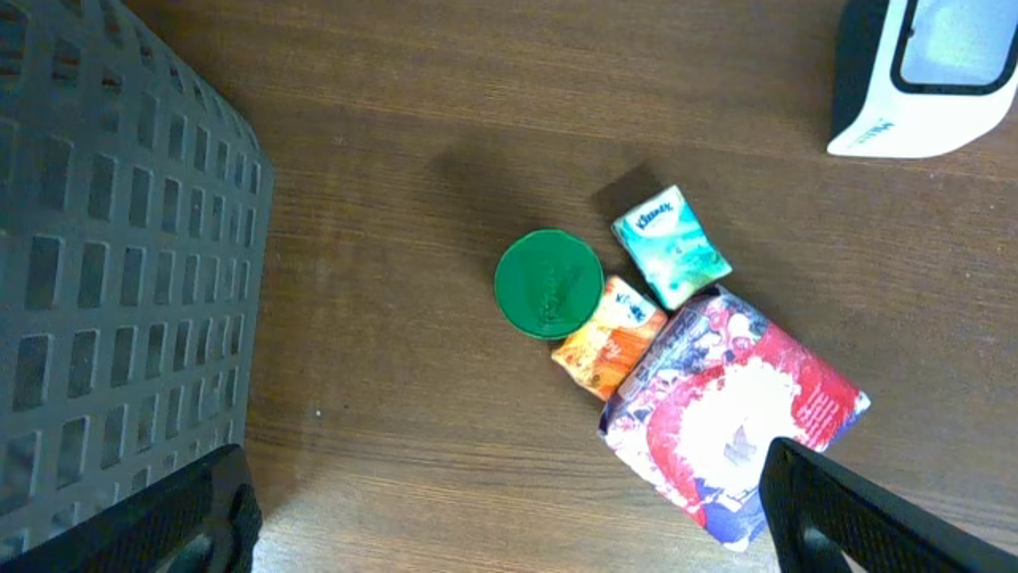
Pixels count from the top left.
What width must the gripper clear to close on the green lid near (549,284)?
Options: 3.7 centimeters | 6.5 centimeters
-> 6.5 centimeters
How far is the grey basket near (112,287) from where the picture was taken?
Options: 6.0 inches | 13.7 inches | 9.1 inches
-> 9.1 inches
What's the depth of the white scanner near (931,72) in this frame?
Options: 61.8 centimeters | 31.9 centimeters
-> 31.9 centimeters
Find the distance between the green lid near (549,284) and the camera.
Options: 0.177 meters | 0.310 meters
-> 0.310 meters
